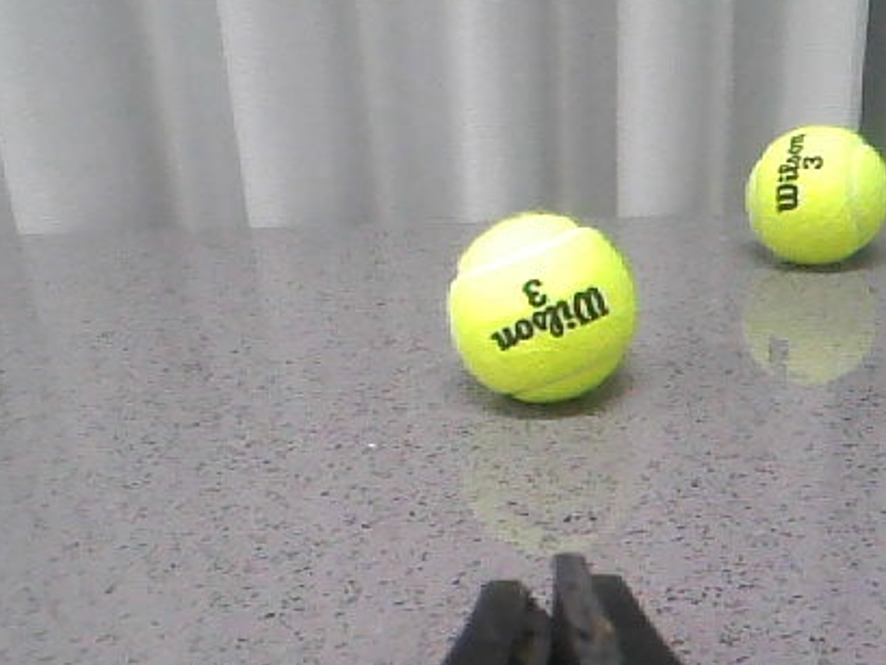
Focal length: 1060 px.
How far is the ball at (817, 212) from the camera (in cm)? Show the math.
Actual size ≈ 6.4 cm
Opposite edges: (817, 126), (817, 263)
Size in the image = 263 - 126 = 137 px
Distance = focal length * actual size / size in the image = 1060 * 6.4 / 137 = 49.5 cm
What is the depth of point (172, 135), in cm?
65.1
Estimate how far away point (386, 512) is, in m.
0.316
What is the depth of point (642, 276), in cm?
53.3
